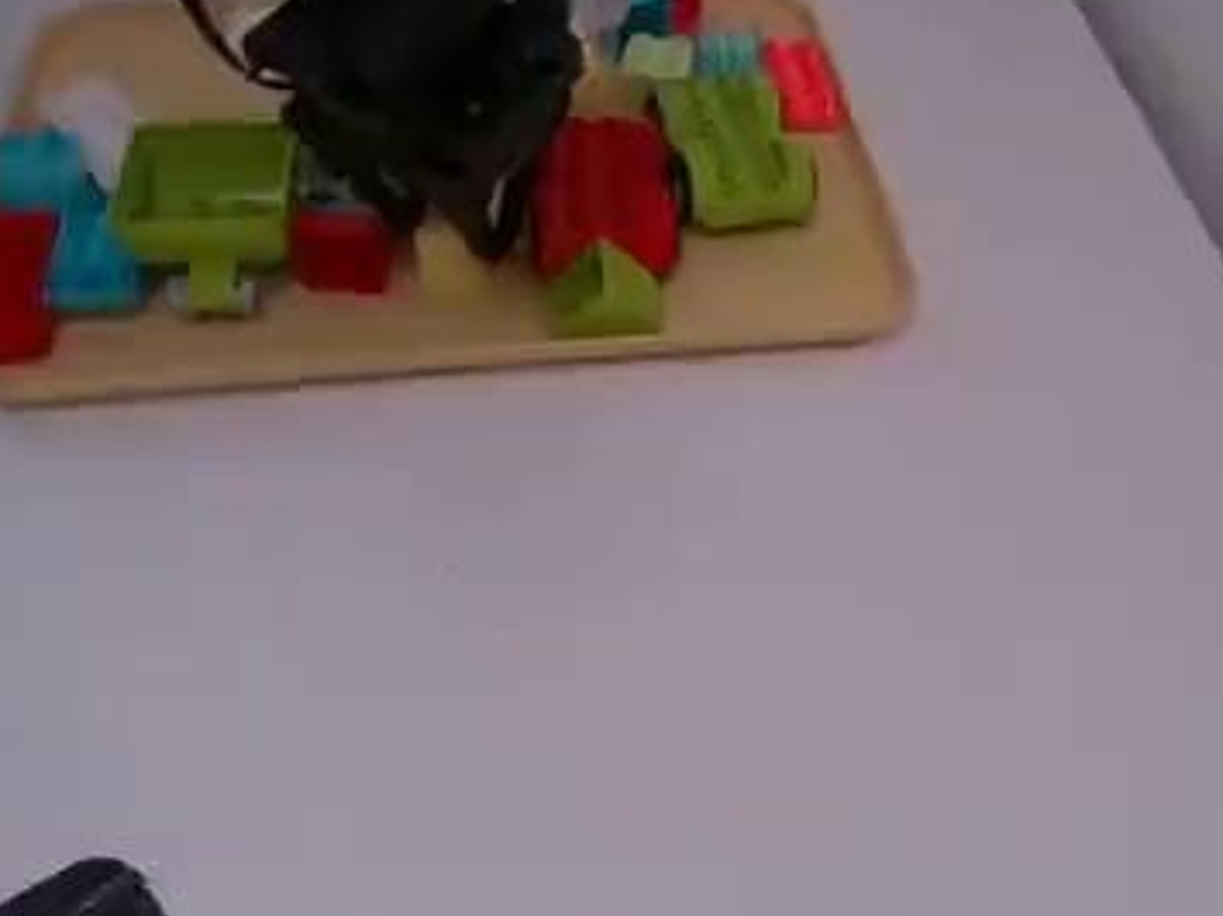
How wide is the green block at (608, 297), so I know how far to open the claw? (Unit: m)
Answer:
About 0.043m
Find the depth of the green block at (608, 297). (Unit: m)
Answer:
About 0.531m
